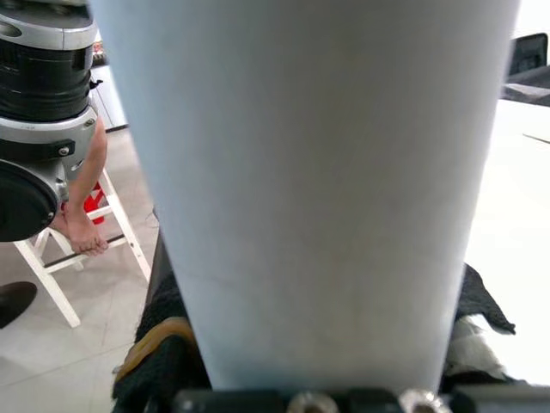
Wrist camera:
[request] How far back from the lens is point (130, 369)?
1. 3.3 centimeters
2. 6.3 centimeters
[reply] 2.
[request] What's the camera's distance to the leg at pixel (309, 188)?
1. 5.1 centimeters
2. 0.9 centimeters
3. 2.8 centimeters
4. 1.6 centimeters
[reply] 1.
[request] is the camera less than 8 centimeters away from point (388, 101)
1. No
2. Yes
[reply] 2.
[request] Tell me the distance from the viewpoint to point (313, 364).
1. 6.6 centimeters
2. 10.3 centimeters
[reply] 1.
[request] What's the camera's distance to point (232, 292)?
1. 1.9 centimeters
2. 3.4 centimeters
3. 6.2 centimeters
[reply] 3.
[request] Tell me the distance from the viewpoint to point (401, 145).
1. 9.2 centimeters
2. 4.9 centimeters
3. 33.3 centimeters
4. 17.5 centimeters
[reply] 2.
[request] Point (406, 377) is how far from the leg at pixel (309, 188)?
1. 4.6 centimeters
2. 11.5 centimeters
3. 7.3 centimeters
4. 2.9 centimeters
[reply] 1.
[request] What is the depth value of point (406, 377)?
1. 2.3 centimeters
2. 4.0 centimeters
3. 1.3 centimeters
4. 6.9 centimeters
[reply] 4.
